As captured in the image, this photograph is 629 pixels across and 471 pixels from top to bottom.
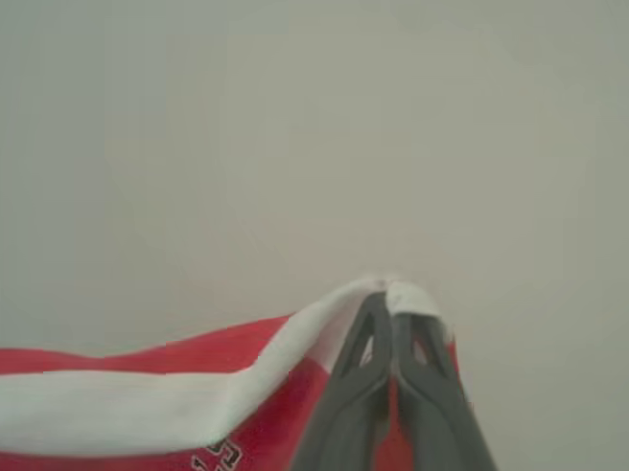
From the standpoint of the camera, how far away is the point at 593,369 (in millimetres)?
348

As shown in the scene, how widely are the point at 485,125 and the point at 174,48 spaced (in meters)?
0.259

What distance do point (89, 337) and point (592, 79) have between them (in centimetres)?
47.6

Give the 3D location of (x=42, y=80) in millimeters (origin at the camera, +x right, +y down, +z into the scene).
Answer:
(-230, -131, 468)

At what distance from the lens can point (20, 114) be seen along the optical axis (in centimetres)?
47.9

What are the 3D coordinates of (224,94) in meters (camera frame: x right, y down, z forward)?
(-0.069, -0.113, 0.414)

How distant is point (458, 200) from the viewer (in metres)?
0.363

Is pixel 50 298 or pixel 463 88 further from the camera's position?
pixel 50 298

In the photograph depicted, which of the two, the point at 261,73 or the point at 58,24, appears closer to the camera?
the point at 261,73

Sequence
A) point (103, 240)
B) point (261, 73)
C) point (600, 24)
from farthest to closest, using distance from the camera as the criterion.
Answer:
point (103, 240) > point (261, 73) > point (600, 24)

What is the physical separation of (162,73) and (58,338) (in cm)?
25.7

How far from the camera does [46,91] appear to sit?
1.537 feet

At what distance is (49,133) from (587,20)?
0.455 metres

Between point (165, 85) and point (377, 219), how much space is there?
207 mm

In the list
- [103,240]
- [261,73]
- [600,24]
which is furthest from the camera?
[103,240]

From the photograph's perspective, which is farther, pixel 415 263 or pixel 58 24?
pixel 58 24

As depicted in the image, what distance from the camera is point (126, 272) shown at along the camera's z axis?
44.7 centimetres

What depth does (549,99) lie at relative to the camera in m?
0.335

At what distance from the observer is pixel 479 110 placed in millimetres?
353

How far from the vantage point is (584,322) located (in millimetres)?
345

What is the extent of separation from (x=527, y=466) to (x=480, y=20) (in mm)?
378

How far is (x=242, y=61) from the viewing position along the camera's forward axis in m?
0.407

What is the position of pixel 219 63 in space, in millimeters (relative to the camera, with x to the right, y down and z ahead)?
(-73, -136, 413)
